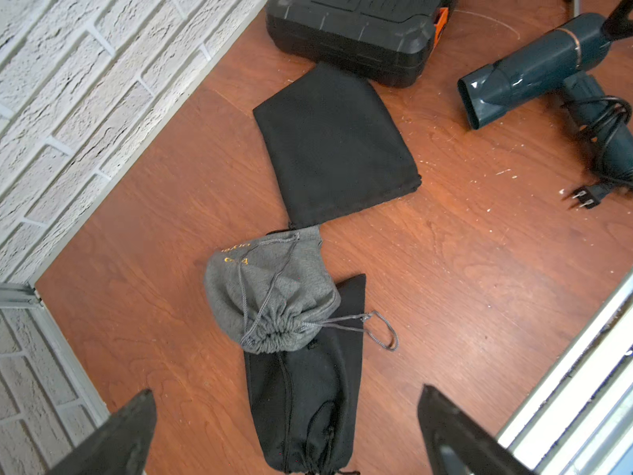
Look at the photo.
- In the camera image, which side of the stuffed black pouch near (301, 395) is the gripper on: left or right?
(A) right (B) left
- B
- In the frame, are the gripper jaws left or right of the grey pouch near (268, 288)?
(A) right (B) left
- A
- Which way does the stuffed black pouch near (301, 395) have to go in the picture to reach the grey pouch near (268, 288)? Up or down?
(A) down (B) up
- B
